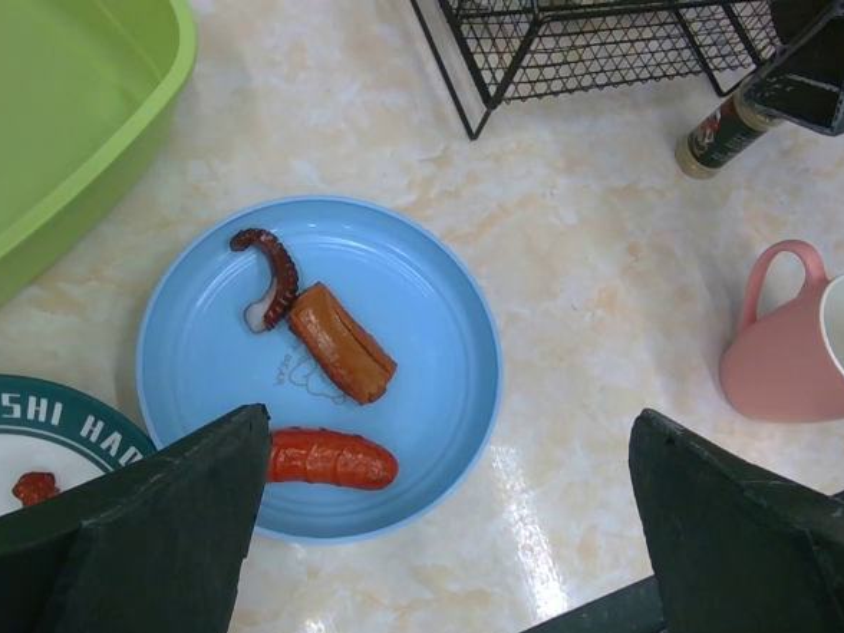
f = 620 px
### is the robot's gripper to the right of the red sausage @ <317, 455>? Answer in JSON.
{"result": true}

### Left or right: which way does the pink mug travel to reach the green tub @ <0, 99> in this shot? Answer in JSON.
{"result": "left"}

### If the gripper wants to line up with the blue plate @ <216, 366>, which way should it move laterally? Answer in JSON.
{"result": "left"}

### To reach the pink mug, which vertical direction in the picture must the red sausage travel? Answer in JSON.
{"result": "up"}

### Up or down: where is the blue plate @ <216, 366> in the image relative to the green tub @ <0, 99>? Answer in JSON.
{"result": "down"}

